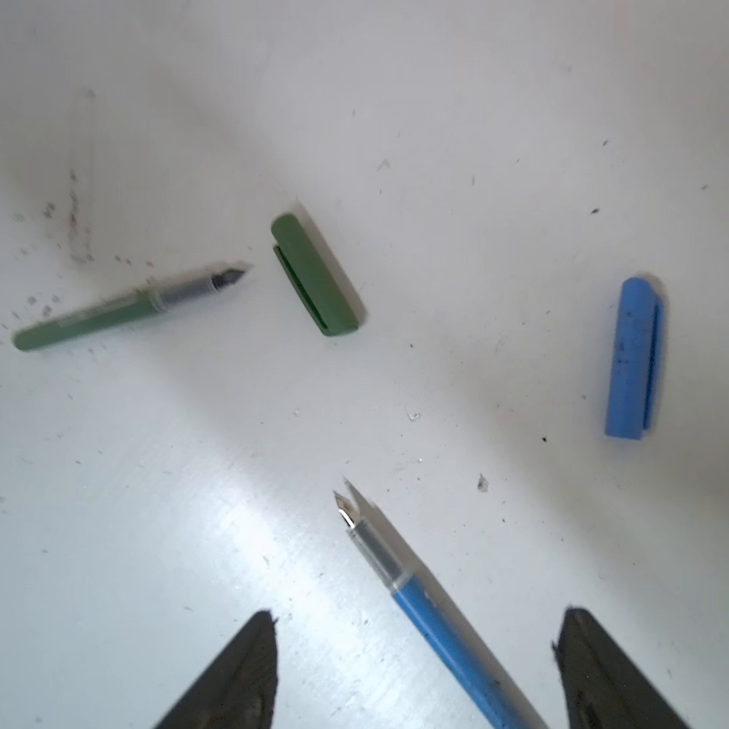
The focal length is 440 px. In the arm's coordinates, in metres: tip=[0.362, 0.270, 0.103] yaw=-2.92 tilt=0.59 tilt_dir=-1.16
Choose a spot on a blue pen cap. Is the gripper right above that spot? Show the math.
Blue pen cap: at (637, 336)
Going straight down, the gripper lands at: (441, 538)
Offset right in the image ≈ 0.076 m
Offset up in the image ≈ 0.074 m
Image right, in the arm's axes = (cos(yaw), sin(yaw)) = (cos(-2.92), sin(-2.92)) = (-0.976, -0.220)
Image up, in the arm's axes = (-sin(yaw), cos(yaw)) = (0.220, -0.976)
Move = offset right × image right + offset up × image up = 0.076 × (-0.976, -0.220) + 0.074 × (0.220, -0.976) = (-0.058, -0.089) m
New position = tip + move = (0.362, 0.270) + (-0.058, -0.089) = (0.304, 0.181) m
Length of the move = √((-0.058)² + (-0.089)²) = 0.106 m
Lined up (within 0.02 m)? 0.106 ≥ 0.02, so no
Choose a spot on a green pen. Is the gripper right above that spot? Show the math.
Green pen: at (149, 300)
Going straight down, the gripper lands at: (441, 538)
Offset right in the image ≈ -0.133 m
Offset up in the image ≈ 0.099 m
Image right, in the arm's axes = (cos(yaw), sin(yaw)) = (cos(-2.92), sin(-2.92)) = (-0.976, -0.220)
Image up, in the arm's axes = (-sin(yaw), cos(yaw)) = (0.220, -0.976)
Move = offset right × image right + offset up × image up = -0.133 × (-0.976, -0.220) + 0.099 × (0.220, -0.976) = (0.152, -0.067) m
New position = tip + move = (0.362, 0.270) + (0.152, -0.067) = (0.514, 0.203) m
Length of the move = √(0.152² + (-0.067)²) = 0.166 m
Lined up (within 0.02 m)? 0.166 ≥ 0.02, so no
